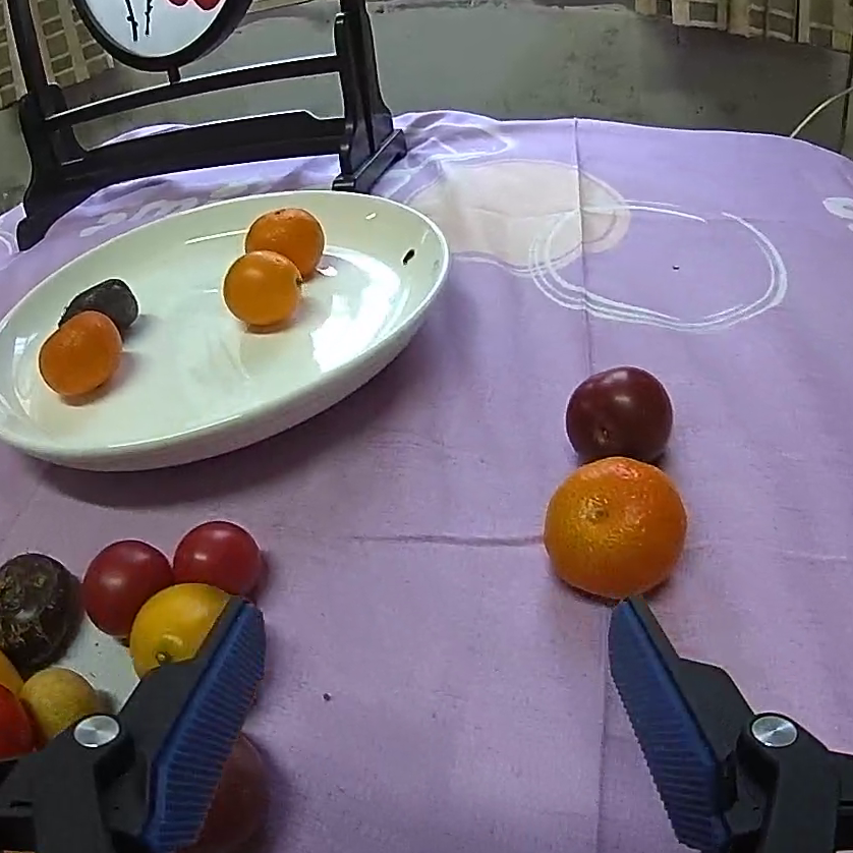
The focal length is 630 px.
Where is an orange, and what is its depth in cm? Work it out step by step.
Position in the image: (614, 526)
Endpoints: (593, 593), (637, 461)
Span in pixels = √((637 − 593)² + (593 − 461)²) = 139 px
True span ≈ 4.1 cm
Distance = focal length × true span / span in pixels = 630 × 4.1 / 139 = 18.6 cm
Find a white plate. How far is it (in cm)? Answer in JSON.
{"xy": [201, 384], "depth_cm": 27.6}
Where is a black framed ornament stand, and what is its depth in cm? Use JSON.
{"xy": [65, 173], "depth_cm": 51.2}
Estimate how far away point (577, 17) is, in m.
0.838
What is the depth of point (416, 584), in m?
0.196
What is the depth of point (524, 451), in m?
0.236
